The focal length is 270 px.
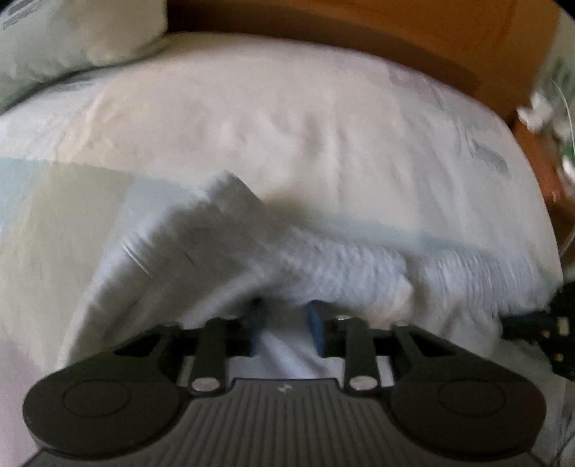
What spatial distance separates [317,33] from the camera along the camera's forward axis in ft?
1.07

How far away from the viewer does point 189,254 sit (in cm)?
15.1

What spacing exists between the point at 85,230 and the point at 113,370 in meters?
0.17

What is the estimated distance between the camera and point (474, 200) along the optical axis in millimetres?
261

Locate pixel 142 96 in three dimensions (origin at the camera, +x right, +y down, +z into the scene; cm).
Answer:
(-16.5, -16.9, 24.6)

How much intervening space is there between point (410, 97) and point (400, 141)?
13.5 centimetres

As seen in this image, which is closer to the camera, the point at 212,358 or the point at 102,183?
the point at 212,358

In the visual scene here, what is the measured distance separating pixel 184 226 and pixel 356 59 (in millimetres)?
405

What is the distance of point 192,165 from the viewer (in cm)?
21.6

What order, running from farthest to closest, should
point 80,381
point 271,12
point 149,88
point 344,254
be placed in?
point 271,12, point 149,88, point 344,254, point 80,381

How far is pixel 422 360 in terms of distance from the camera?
68 mm

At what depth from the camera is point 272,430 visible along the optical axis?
4.8 cm

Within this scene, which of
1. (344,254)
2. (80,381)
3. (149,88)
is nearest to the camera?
(80,381)

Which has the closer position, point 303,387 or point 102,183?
point 303,387

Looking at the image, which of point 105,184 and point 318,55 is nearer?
point 105,184

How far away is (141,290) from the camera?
0.438 feet

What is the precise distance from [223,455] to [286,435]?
1.4 centimetres

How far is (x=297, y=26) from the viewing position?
32.0cm

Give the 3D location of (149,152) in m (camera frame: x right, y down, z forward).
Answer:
(-0.124, -0.083, 0.214)

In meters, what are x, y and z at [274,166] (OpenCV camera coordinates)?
(-0.009, -0.066, 0.228)

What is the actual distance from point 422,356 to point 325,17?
1.473 feet

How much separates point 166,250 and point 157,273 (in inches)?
0.57

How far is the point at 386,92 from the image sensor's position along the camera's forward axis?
0.33m
